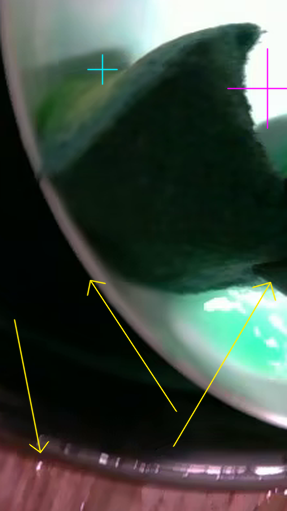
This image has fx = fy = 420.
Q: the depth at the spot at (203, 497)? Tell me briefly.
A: Around 4.4 inches.
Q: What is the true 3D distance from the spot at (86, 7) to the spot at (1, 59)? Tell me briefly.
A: I'd say 1.1 inches.
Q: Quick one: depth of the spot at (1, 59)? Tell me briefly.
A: That's 3.9 inches.
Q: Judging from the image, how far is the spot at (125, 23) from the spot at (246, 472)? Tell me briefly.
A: I get 5.0 inches.
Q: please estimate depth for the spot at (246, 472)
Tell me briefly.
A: Around 4.6 inches.
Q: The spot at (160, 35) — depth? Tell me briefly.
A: Around 4.4 inches.
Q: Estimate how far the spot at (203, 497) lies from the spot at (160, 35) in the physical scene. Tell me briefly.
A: Around 4.8 inches, point to point.
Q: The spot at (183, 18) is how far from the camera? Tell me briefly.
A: I'd estimate 4.6 inches.
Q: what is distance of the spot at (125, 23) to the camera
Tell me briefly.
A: I'd estimate 4.4 inches.
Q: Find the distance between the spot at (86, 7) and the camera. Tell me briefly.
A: Roughly 4.2 inches.
